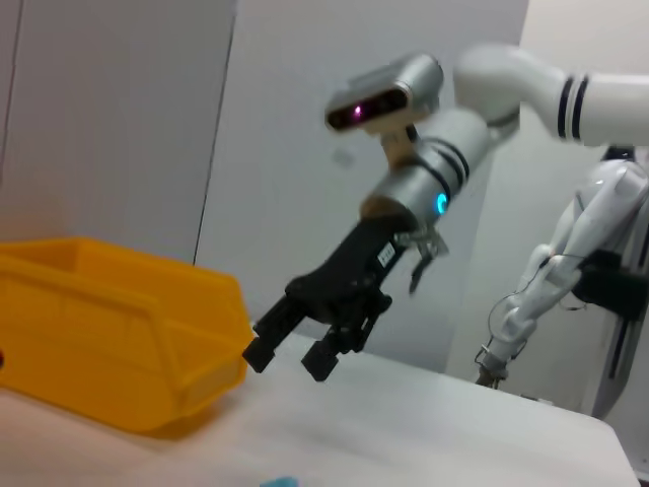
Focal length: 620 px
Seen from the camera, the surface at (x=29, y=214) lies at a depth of 58.6 centimeters.
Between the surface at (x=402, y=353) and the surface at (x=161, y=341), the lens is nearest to the surface at (x=161, y=341).
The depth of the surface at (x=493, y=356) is 202.7 centimeters.
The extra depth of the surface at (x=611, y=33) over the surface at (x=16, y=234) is 171.7 centimeters.
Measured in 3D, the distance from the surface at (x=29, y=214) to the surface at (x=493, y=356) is 171.4 centimeters.
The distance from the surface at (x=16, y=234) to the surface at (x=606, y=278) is 176.2 centimeters.
